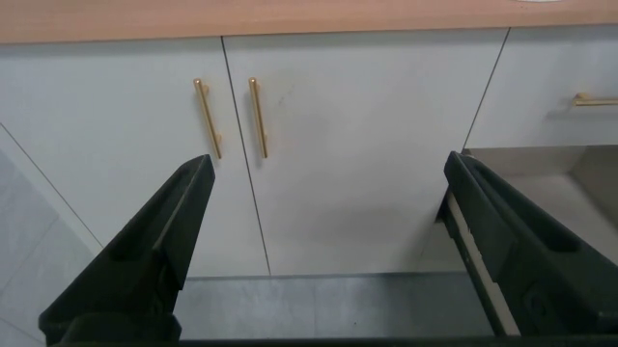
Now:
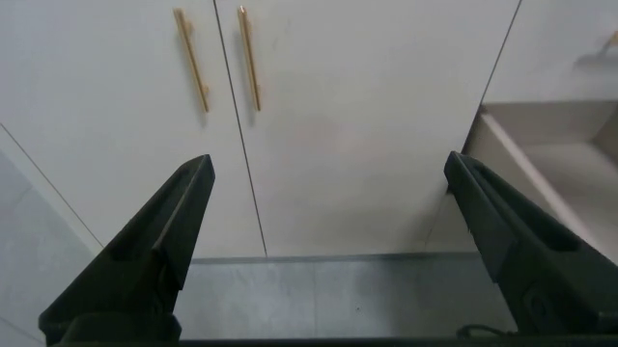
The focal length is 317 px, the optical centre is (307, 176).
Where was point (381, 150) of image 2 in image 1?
[376, 186]
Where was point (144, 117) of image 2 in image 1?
[163, 160]
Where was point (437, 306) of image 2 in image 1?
[429, 321]
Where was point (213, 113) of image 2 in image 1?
[225, 157]
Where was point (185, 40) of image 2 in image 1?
[203, 103]
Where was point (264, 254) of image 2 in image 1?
[267, 272]
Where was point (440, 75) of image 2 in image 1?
[427, 126]
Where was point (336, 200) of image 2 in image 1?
[335, 227]
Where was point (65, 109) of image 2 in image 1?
[92, 154]
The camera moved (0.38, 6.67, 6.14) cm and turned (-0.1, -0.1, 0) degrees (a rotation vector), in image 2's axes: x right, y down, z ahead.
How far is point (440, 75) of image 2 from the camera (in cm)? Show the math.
Same point in image 1: (427, 126)
Lens distortion: small
Without the rotation = (427, 126) rotated by (0.1, 0.1, 0) degrees = (428, 125)
Parallax in y = 125 - 75 = 50 px
Pixels from centre = 125 - 176 = -51 px
Depth = (focal length * move down - pixels from centre * move ahead) / parallax = (317 * 6.67 - (-51) * 6.14) / 50 = (2114.39 - (-313.14)) / 50 = 2427.53 / 50 = 48.6 cm
